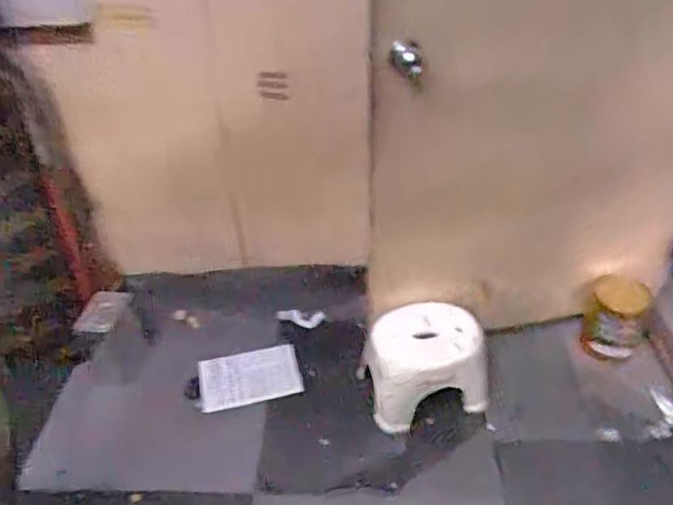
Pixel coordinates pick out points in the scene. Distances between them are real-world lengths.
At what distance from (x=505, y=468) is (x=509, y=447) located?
0.183ft

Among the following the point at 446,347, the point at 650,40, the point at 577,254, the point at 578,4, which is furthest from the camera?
the point at 577,254

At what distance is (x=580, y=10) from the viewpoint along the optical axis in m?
1.08

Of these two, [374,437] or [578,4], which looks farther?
[374,437]

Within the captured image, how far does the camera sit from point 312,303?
1914 millimetres

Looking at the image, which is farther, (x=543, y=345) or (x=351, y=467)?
(x=543, y=345)

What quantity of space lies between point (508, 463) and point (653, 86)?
3.358ft

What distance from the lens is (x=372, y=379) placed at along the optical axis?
1.59 metres

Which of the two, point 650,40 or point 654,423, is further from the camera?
point 654,423

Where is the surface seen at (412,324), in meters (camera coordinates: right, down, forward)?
(0.198, 0.190, 1.552)

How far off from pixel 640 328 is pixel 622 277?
0.20 metres

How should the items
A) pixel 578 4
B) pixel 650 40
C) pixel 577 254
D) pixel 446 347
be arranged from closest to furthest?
pixel 578 4 → pixel 650 40 → pixel 446 347 → pixel 577 254

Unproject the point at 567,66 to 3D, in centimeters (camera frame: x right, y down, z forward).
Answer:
(48.4, -38.9, 123.9)

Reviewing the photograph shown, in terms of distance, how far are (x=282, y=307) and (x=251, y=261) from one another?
18.1 cm

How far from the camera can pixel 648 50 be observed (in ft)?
4.17

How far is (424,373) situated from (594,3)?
3.005 feet

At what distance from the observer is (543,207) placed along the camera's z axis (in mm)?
1697

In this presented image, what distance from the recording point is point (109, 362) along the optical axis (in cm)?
179.6

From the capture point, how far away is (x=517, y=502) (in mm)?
1580

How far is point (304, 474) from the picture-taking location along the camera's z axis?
1.62 m

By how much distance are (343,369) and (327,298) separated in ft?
0.75

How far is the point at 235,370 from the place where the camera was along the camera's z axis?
1.74m

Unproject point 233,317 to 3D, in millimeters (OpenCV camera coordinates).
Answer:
(-331, 209, 1909)
